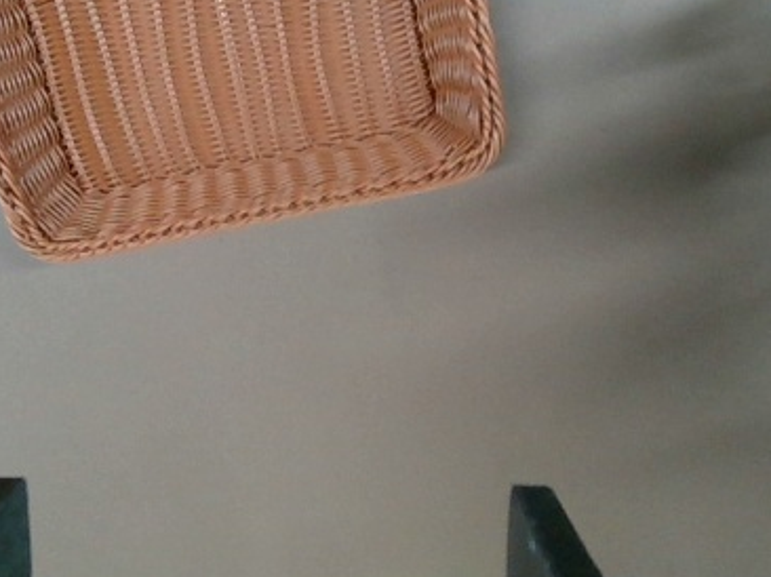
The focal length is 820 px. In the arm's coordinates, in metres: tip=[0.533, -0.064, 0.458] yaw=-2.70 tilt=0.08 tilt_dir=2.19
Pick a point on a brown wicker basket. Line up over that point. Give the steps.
Brown wicker basket: at (479, 24)
Going straight down, the gripper lands at: (298, 213)
Error right in the picture ≈ 0.123 m
Error up in the picture ≈ 0.123 m
Picture right, in the arm's axes = (cos(yaw), sin(yaw)) = (cos(-2.70), sin(-2.70)) = (-0.904, -0.427)
Picture up, in the arm's axes = (-sin(yaw), cos(yaw)) = (0.427, -0.904)
Move = error right × picture right + error up × picture up = 0.123 × (-0.904, -0.427) + 0.123 × (0.427, -0.904) = (-0.059, -0.164) m
Goal = tip + move = (0.533, -0.064) + (-0.059, -0.164) = (0.474, -0.228) m
Distance to move = √((-0.059)² + (-0.164)²) = 0.174 m
Already lined up (within 0.02 m)? 0.174 ≥ 0.02, so no
